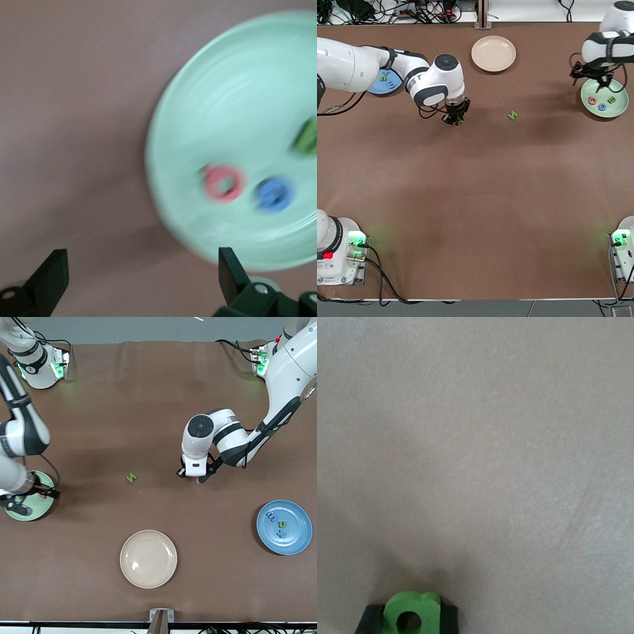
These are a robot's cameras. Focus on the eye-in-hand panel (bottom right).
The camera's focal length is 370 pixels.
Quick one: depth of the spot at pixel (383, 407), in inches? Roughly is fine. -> ~5 in
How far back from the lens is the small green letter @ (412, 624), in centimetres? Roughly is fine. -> ~15 cm
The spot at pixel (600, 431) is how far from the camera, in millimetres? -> ~149 mm
